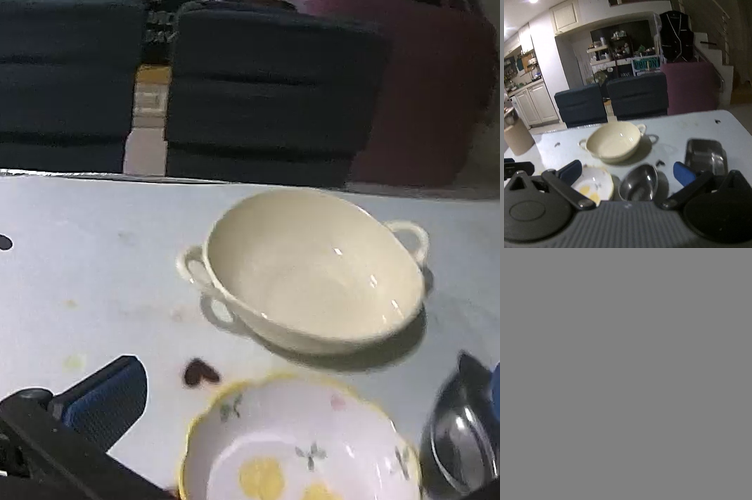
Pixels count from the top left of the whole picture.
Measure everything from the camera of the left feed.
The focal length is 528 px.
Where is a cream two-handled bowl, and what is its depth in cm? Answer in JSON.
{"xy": [314, 271], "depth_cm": 49.9}
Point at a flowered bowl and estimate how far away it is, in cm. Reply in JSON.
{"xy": [304, 451], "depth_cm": 35.0}
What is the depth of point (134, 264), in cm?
44.7
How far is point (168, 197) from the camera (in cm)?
53.1
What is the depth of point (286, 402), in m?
0.363
